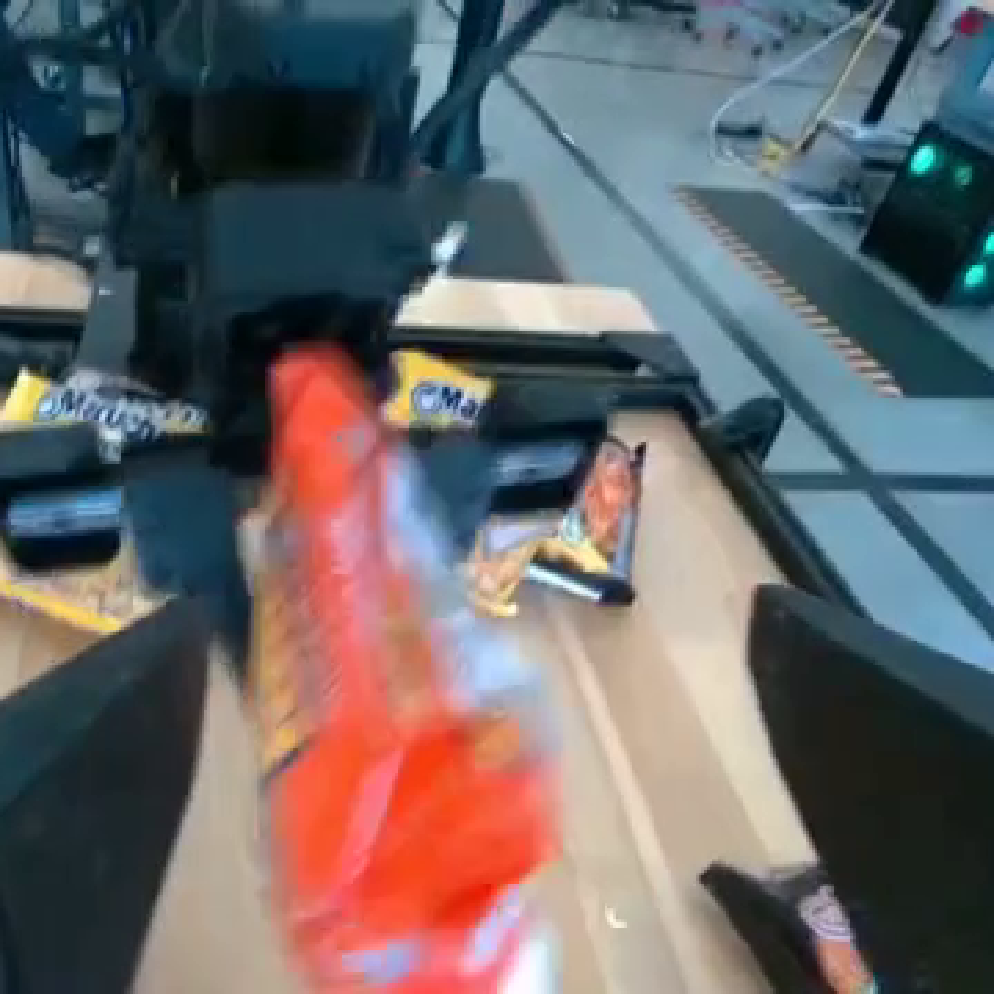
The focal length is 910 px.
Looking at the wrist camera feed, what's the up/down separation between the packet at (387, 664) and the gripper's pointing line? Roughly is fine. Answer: 1 cm down
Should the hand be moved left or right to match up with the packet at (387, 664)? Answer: left
